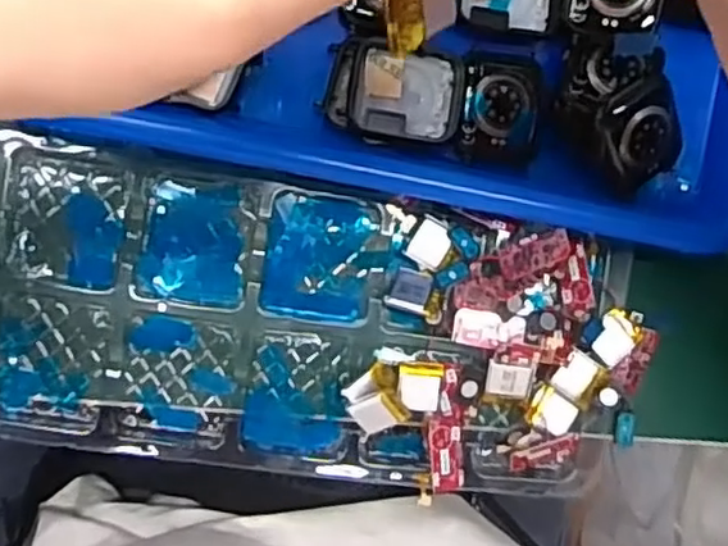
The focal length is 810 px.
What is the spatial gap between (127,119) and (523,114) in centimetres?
15.1

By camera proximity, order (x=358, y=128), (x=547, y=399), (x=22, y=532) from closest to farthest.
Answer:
(x=358, y=128)
(x=547, y=399)
(x=22, y=532)

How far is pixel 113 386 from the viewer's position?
1.064 feet

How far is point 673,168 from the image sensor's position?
0.340m

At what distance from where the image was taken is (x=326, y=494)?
0.414 m

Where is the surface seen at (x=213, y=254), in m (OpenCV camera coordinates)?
(-0.060, -0.007, 0.326)

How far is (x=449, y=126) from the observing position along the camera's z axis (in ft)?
1.023

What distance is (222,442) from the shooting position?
318 millimetres

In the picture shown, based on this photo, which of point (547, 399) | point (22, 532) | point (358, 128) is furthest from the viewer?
point (22, 532)

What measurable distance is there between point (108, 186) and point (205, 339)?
71mm

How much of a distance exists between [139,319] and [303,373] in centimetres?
6.9

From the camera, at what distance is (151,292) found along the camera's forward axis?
322 millimetres

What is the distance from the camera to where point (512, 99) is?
31.9 cm

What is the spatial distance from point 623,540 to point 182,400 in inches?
24.52

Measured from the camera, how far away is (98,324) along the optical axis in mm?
320

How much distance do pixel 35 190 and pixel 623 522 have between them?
0.685 metres

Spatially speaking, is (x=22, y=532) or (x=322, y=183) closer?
(x=322, y=183)

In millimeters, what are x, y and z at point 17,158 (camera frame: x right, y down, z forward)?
(-131, -43, 310)

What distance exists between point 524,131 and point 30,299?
0.676ft

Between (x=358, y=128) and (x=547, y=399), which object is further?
(x=547, y=399)

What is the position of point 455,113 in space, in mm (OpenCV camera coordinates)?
(35, -61, 312)

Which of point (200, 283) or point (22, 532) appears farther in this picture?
point (22, 532)

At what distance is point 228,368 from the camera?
329 millimetres
